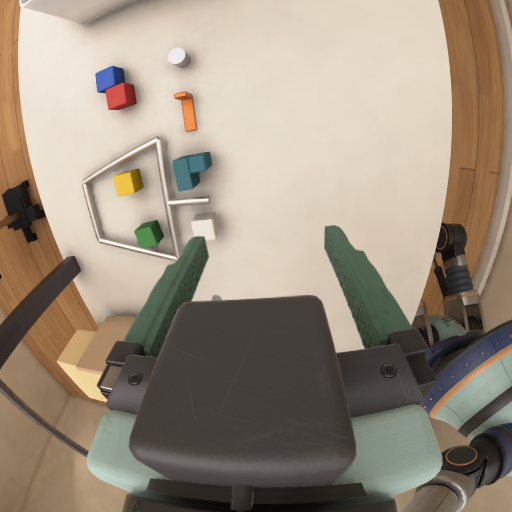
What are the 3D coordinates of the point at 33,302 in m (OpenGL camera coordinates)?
(-0.345, -0.072, -0.272)

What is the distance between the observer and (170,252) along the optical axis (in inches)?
14.64

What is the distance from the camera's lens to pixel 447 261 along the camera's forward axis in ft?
2.359

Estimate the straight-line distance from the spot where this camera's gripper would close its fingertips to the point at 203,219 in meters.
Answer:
0.171

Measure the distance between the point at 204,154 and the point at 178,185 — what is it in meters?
0.049

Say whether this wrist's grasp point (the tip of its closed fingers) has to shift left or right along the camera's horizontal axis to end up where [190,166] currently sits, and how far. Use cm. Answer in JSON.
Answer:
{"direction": "left", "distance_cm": 8.3}

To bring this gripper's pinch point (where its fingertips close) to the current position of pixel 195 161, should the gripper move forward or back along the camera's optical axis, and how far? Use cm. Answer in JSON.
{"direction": "forward", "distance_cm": 10.0}

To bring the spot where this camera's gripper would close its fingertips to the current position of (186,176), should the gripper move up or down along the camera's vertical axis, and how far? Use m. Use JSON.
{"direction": "up", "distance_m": 0.085}

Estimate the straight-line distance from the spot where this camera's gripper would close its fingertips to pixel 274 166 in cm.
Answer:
17.6

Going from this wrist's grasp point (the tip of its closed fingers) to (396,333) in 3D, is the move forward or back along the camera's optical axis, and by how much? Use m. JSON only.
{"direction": "back", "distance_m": 0.096}

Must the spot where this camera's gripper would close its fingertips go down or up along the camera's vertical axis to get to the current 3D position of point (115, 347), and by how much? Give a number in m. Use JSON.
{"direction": "down", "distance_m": 0.044}

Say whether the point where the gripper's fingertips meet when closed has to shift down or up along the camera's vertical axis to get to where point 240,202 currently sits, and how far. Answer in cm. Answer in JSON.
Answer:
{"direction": "up", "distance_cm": 6.3}

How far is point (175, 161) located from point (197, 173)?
0.042 metres

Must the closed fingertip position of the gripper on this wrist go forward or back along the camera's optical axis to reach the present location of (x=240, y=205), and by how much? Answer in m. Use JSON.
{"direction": "forward", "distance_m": 0.167}

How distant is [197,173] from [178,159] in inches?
1.62

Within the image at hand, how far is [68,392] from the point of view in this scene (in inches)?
97.64

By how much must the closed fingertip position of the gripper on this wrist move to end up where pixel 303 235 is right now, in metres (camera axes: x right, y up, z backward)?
(0.063, 0.020, -0.187)

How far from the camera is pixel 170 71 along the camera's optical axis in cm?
24.3

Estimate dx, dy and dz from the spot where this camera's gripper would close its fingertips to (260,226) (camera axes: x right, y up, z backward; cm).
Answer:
(0.0, 3.2, -18.2)

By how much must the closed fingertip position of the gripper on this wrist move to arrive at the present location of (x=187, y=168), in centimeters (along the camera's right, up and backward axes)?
(-8.7, 9.3, -10.4)
